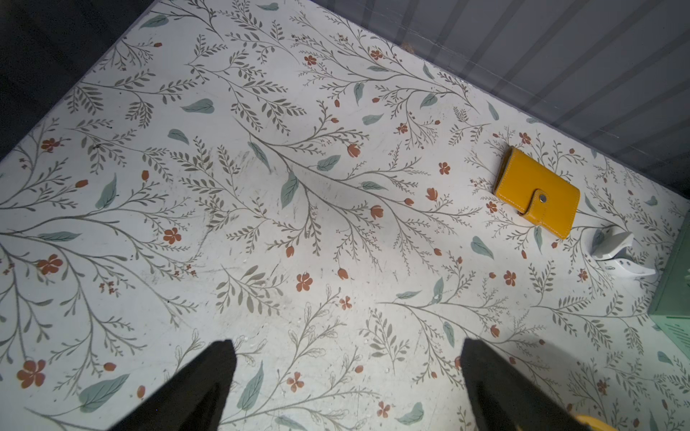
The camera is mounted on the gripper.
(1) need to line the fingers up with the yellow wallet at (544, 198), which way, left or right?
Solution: Right
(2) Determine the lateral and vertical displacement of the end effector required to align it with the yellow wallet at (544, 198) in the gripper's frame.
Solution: Right by 24.7 cm, down by 2.9 cm
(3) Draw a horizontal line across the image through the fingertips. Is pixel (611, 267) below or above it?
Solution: Above
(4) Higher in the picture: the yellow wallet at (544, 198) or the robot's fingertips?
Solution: The yellow wallet at (544, 198)
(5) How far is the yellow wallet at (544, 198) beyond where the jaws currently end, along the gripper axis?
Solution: ~21.2 cm
